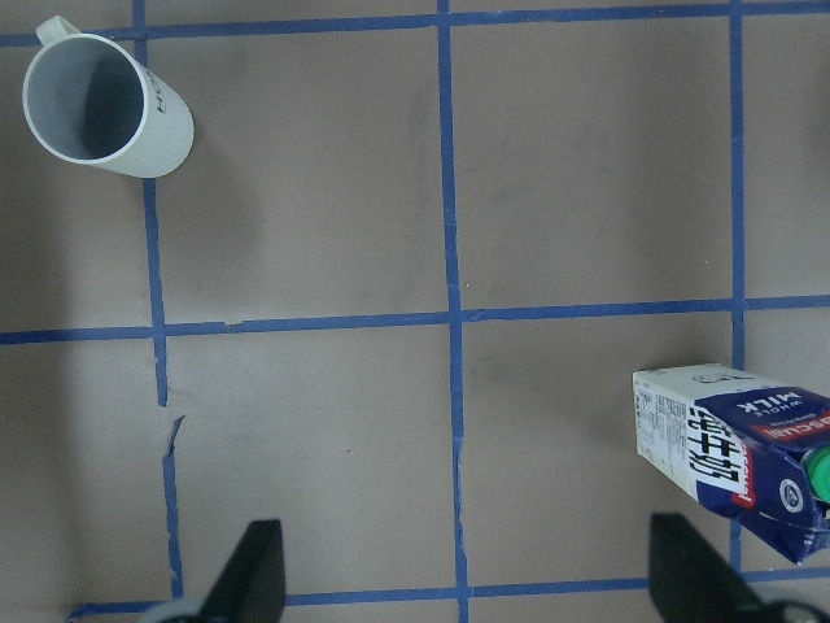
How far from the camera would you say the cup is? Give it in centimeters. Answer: I'd estimate 45.7 centimetres.
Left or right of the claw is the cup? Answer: Left!
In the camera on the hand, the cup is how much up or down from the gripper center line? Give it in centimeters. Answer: 17.9 centimetres up in the tool frame.
